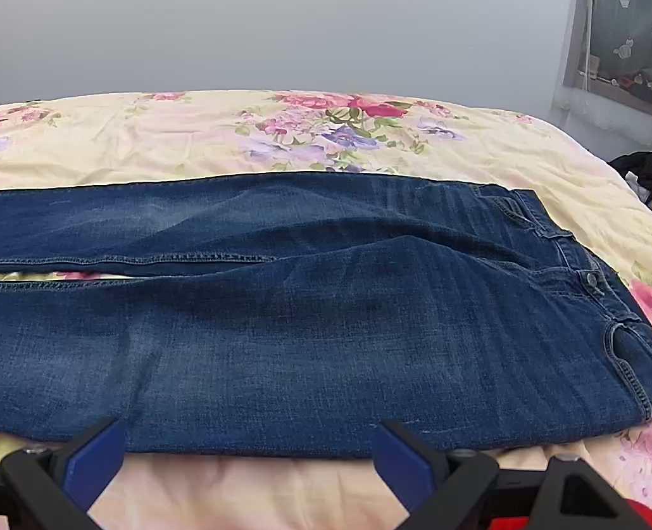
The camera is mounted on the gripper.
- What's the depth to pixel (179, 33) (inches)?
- 70.1 inches
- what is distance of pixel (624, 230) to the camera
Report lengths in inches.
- 24.4 inches
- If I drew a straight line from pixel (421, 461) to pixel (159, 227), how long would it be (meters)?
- 0.476 meters
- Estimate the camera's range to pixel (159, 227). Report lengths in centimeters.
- 51.5 centimeters
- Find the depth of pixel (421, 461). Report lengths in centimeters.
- 9.7 centimeters
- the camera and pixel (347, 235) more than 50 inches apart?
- nope
